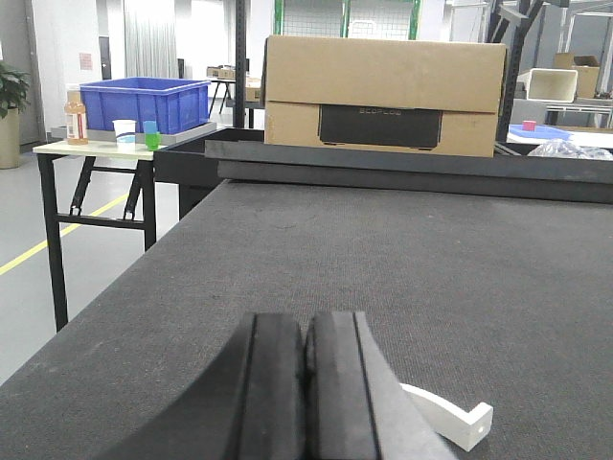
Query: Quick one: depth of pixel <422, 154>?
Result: Approximately 0.915m
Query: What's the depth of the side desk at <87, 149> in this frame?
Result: Approximately 1.408m
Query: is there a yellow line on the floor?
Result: yes, on the left
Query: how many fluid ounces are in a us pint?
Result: 16 fluid ounces
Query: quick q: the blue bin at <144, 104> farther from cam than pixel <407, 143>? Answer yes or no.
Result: Yes
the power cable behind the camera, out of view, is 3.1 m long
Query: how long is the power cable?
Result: 3.1 m
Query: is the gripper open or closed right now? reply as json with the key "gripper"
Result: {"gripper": "closed"}
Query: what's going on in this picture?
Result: a gripper with dark fingers is over a mostly bare dark table with a curved white object on it, and there's a big cardboard box, a blue bin and a small side table in the background.
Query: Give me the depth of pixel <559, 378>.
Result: Approximately 0.387m
